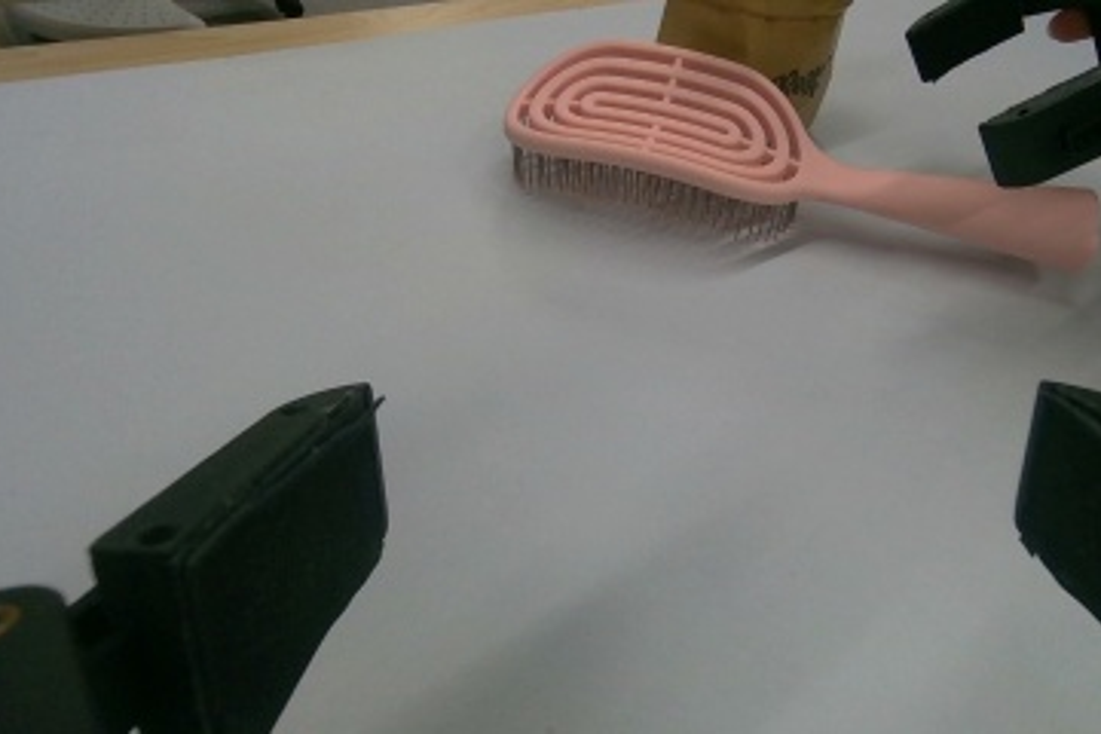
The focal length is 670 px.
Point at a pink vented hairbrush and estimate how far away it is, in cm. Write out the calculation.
Location: (649, 126)
Endpoints: (517, 97), (1095, 233)
Size in the image = √((1095 - 517)² + (233 - 97)²) = 594 px
Actual size ≈ 21.7 cm
Distance = focal length · actual size / size in the image = 670 · 21.7 / 594 = 24.5 cm
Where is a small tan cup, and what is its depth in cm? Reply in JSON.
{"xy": [772, 35], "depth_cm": 26.1}
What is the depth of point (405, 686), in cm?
13.1
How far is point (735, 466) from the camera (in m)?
0.178
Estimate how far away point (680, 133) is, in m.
0.242
